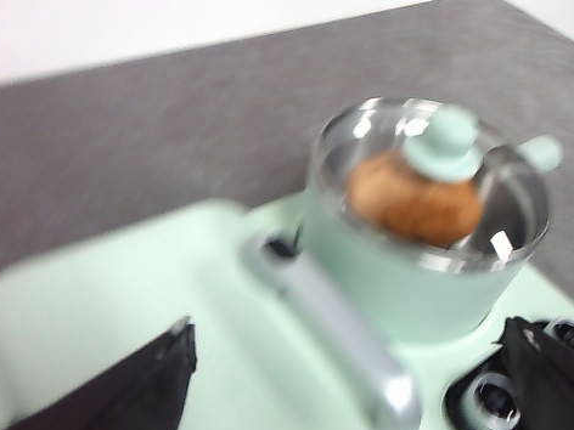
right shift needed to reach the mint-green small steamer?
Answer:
yes
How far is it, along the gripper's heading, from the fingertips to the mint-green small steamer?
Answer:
about 0.180 metres
